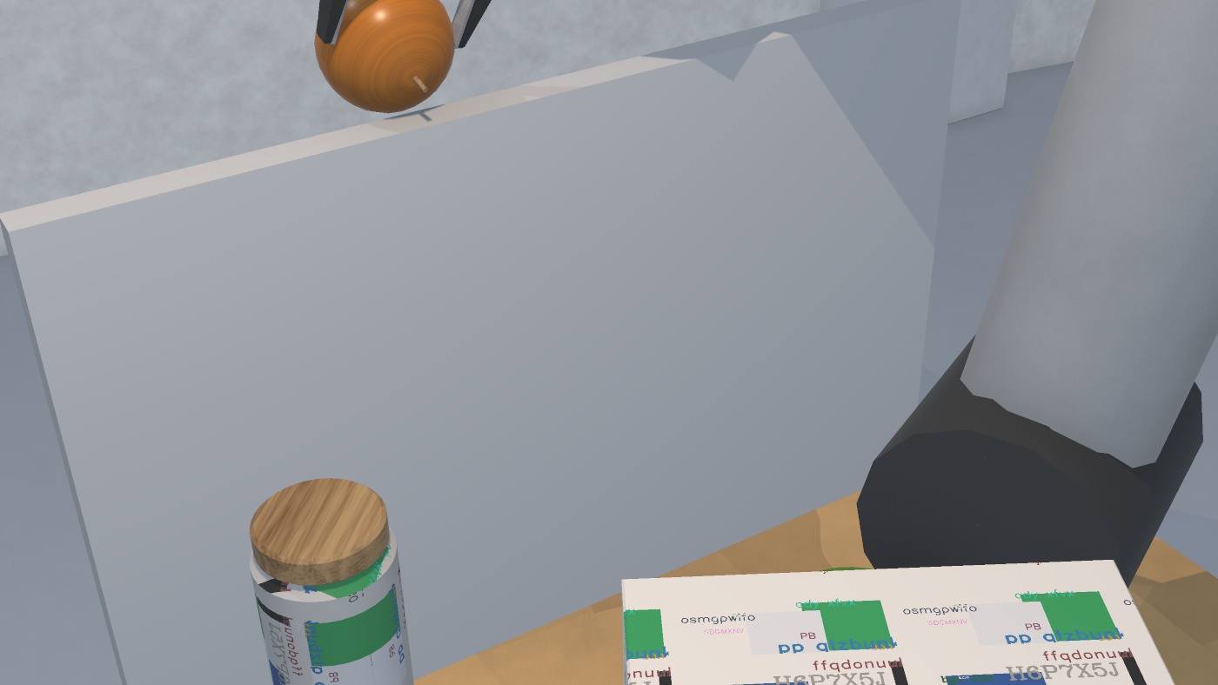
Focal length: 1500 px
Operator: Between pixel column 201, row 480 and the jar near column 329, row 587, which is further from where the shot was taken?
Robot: Pixel column 201, row 480
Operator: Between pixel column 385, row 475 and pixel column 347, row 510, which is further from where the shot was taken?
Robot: Pixel column 385, row 475
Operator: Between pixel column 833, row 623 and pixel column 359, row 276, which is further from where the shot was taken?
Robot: Pixel column 359, row 276
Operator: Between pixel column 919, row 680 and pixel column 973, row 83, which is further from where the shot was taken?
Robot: Pixel column 973, row 83
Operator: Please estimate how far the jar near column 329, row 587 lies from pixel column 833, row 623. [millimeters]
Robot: About 249 mm
